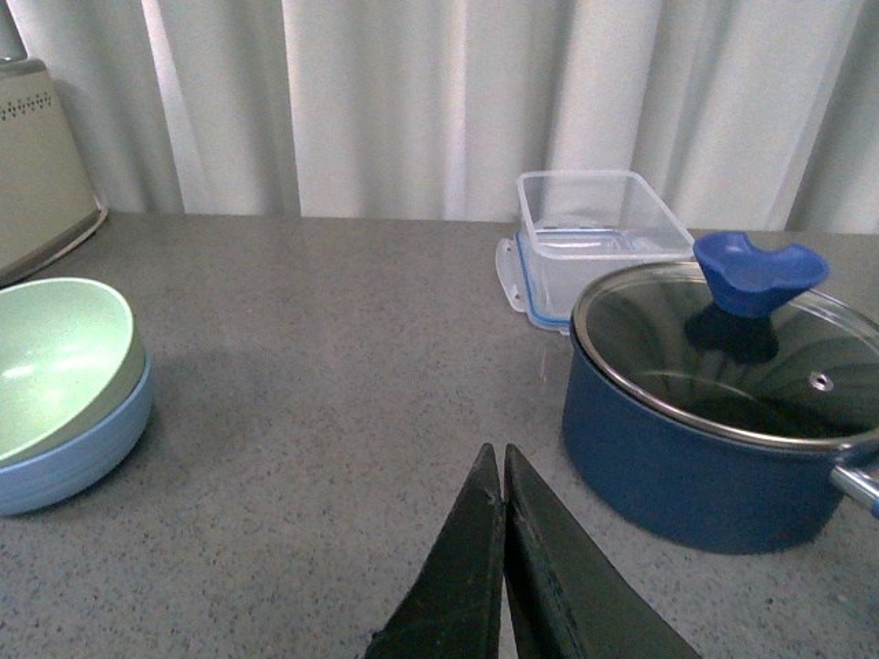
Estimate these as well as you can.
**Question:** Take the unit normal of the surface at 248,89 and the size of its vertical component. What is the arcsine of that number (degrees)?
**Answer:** 3

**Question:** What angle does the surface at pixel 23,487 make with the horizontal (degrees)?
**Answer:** 74

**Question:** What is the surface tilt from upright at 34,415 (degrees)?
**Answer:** 48

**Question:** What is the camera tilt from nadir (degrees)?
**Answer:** 58

